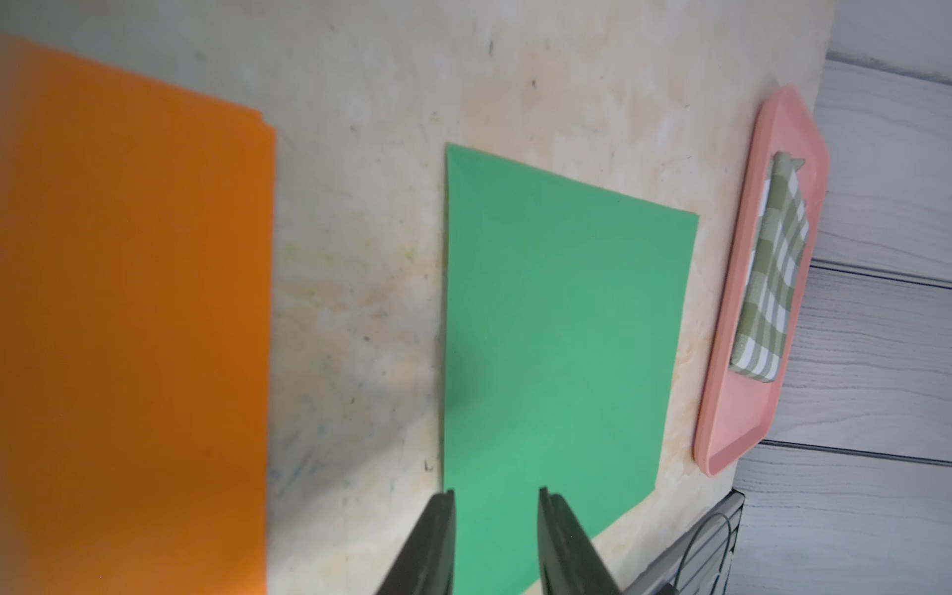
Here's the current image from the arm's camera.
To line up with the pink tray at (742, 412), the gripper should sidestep right.
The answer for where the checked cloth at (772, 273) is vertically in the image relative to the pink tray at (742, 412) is up.
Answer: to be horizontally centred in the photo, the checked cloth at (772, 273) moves left.
